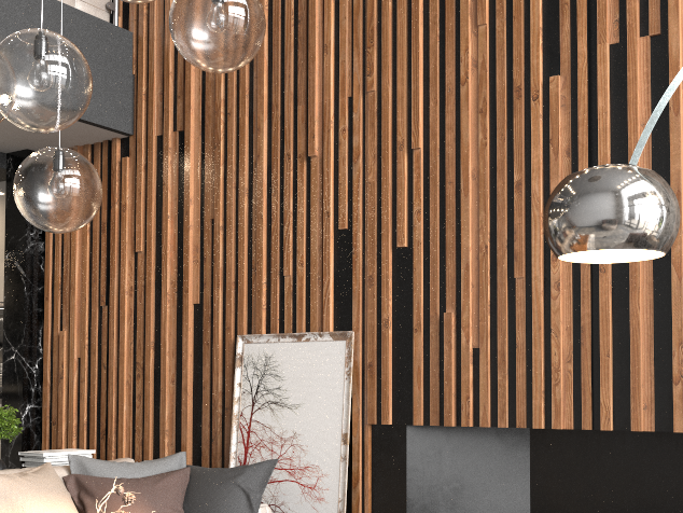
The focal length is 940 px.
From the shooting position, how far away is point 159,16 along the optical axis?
558 cm

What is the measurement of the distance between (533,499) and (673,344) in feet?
3.83

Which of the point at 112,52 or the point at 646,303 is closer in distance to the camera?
the point at 646,303

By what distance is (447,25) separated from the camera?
4479 millimetres

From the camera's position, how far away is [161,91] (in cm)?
551

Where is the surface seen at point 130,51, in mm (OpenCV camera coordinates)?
(-1223, -1183, 5632)

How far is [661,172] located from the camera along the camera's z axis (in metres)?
3.85

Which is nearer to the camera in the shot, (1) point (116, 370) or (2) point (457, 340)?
(2) point (457, 340)

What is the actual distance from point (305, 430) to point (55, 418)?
6.34 ft

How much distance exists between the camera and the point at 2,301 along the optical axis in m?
6.22

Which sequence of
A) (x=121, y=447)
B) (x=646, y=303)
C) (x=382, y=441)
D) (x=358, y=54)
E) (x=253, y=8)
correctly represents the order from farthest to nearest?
(x=121, y=447), (x=358, y=54), (x=382, y=441), (x=646, y=303), (x=253, y=8)

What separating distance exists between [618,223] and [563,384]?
193 centimetres

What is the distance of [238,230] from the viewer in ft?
16.5

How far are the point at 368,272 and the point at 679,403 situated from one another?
62.2 inches

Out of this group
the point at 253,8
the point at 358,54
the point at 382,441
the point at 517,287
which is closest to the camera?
the point at 253,8

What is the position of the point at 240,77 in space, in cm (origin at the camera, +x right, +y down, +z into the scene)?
(-54, -95, 515)

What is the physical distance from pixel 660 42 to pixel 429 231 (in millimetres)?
1264

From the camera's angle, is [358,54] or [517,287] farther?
[358,54]

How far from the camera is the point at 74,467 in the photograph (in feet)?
14.5

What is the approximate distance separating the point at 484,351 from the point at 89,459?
1.93 m

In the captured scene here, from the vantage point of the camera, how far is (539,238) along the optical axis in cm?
408

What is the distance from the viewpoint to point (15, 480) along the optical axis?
3907 millimetres

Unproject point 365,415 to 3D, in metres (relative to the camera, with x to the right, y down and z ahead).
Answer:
(0.12, 0.76, 4.48)
